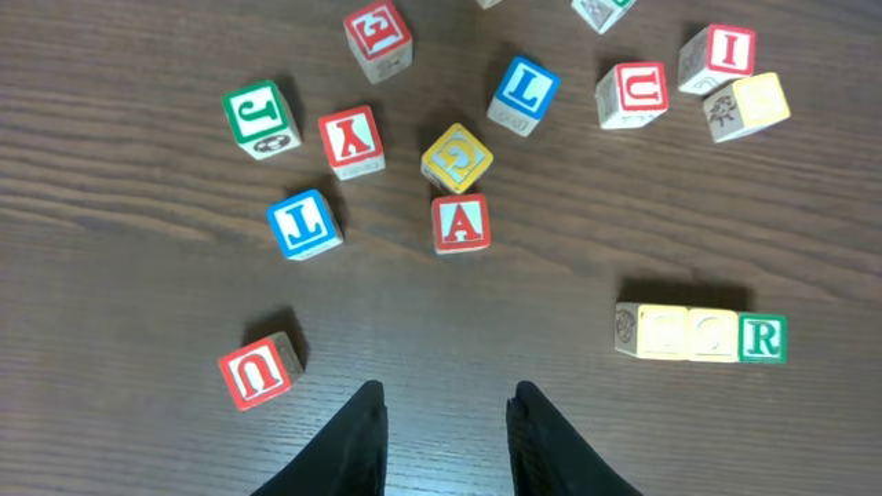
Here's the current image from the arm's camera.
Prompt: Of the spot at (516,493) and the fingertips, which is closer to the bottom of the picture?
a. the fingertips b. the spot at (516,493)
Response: b

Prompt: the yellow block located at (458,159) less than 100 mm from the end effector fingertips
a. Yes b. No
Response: b

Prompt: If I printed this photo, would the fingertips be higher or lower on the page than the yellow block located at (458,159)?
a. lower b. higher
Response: a

